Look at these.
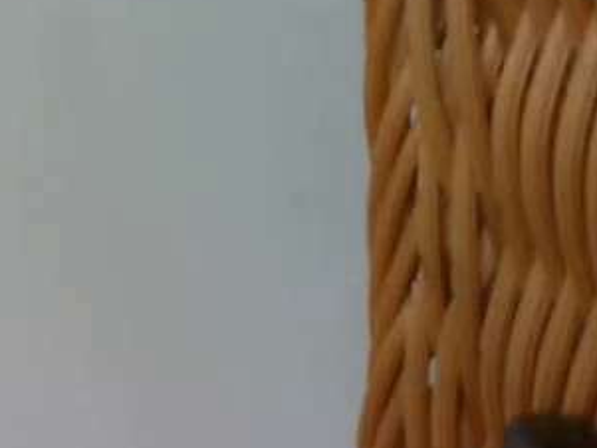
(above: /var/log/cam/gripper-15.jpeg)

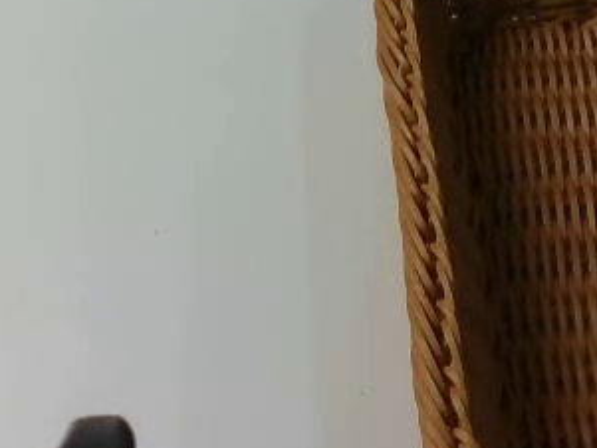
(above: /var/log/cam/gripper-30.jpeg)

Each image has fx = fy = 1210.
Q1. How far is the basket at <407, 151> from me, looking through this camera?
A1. 44.6 centimeters

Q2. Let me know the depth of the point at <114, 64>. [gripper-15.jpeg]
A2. 28.0 centimeters

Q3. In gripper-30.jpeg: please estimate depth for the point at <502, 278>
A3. 47.7 centimeters

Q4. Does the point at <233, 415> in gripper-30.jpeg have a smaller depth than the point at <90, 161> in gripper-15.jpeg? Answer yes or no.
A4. no

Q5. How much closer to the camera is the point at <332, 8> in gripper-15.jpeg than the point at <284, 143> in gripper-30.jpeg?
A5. 21.9 centimeters

